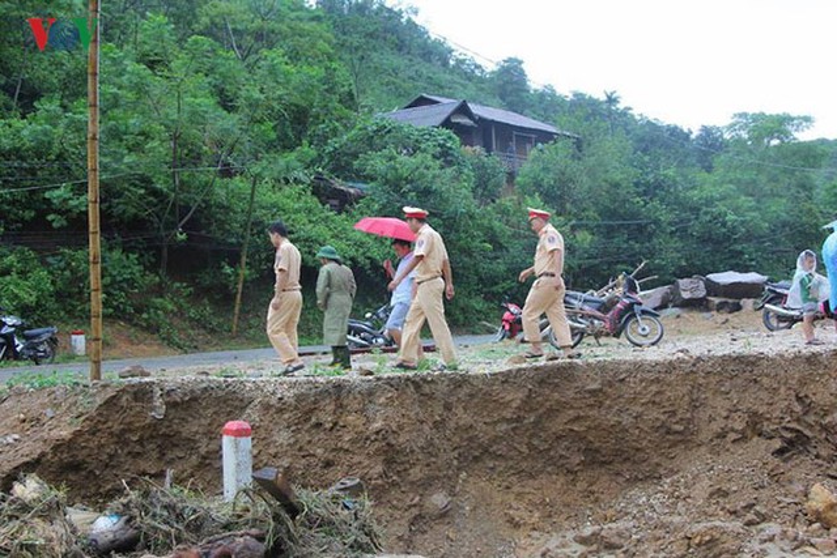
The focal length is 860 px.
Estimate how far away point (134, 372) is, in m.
8.109
